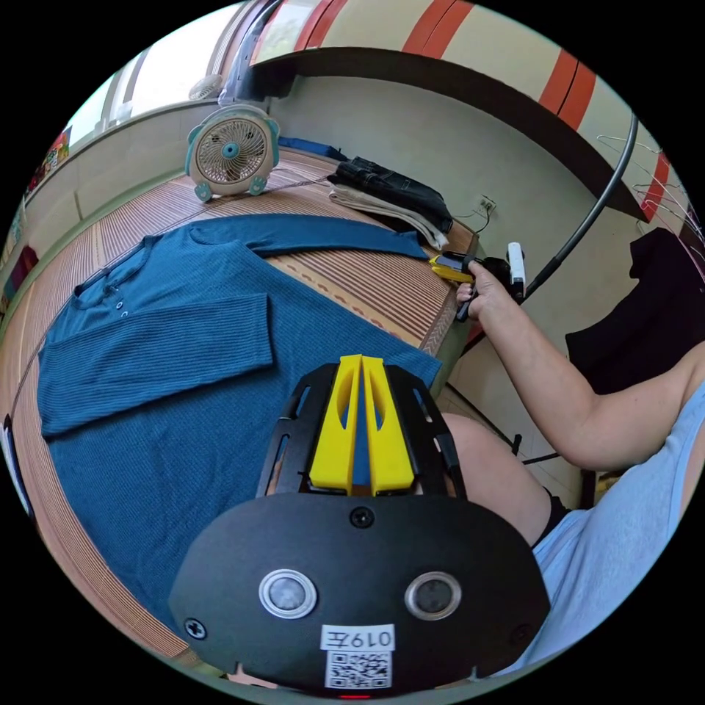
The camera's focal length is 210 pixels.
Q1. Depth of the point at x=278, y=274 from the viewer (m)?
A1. 0.341 m.

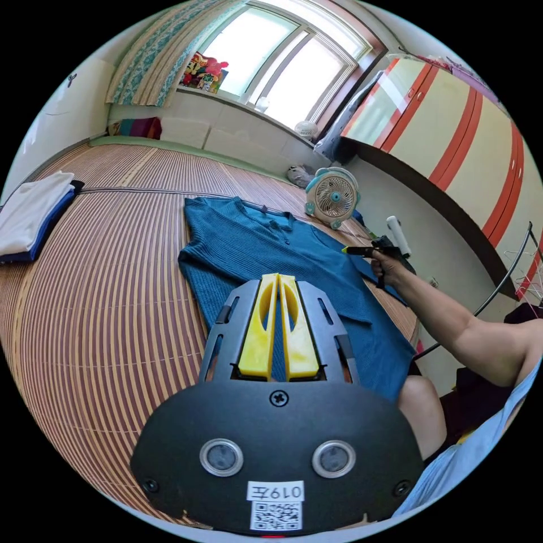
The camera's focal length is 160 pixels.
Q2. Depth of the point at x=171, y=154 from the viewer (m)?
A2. 0.683 m.

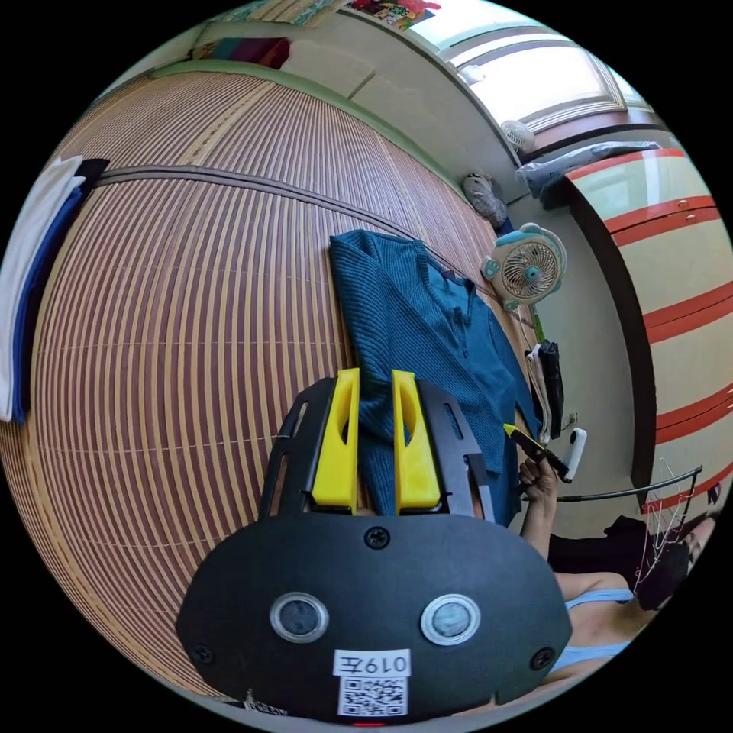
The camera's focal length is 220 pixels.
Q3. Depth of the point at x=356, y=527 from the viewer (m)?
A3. 0.049 m.

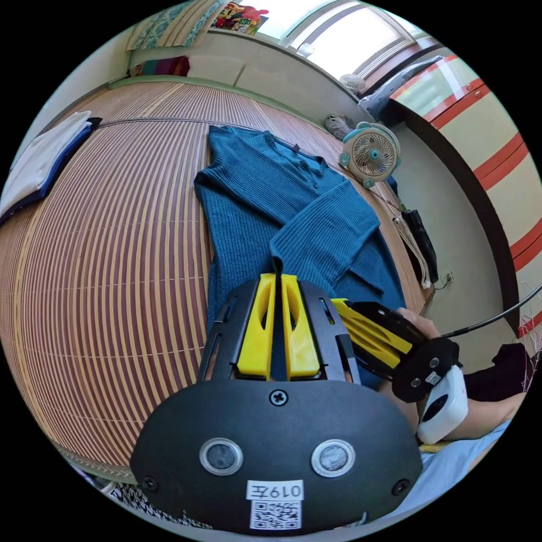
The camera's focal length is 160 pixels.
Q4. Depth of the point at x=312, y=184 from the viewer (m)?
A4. 0.399 m.

